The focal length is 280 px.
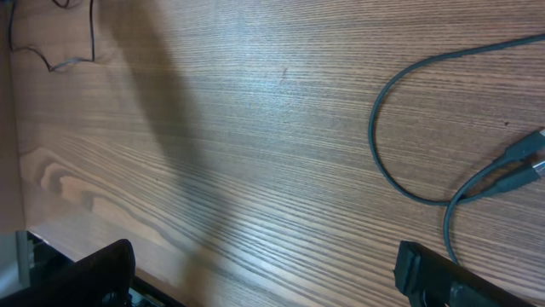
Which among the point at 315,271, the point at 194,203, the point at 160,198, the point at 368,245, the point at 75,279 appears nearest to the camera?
the point at 75,279

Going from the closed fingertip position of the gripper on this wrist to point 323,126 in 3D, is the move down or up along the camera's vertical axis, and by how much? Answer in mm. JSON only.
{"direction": "up", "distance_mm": 62}

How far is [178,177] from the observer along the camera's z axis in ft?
1.324

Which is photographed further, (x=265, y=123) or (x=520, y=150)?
(x=265, y=123)

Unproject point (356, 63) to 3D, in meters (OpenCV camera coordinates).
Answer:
(0.082, -0.085, 0.262)

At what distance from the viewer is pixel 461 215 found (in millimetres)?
234

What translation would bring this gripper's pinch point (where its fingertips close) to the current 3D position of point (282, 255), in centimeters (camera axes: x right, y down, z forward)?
(1.5, 8.8, 23.5)

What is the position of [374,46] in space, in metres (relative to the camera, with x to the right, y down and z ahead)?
(0.096, -0.098, 0.252)

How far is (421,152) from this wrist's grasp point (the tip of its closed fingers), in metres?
0.204

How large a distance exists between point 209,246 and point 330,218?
187 millimetres

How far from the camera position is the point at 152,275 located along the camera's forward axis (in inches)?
18.43

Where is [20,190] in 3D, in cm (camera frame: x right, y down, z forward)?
(-63.8, 9.6, 70.0)

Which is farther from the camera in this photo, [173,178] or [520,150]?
[173,178]

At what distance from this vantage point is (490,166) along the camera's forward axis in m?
0.215

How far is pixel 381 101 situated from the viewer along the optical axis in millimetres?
255

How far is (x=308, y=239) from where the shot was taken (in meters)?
0.310

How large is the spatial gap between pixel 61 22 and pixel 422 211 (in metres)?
0.661

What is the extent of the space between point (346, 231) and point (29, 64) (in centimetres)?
73.3

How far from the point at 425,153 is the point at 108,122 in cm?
48.0

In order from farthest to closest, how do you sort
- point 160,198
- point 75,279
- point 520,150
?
point 160,198
point 520,150
point 75,279

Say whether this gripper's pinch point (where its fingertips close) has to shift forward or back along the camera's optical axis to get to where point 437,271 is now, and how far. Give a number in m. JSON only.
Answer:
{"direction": "back", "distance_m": 0.020}

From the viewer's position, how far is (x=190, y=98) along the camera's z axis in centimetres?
37.3

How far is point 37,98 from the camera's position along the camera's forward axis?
60.1 cm

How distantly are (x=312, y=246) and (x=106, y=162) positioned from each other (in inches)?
15.71

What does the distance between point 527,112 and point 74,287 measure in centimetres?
28.5

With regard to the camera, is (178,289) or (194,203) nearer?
(194,203)

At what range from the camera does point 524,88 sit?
0.672 ft
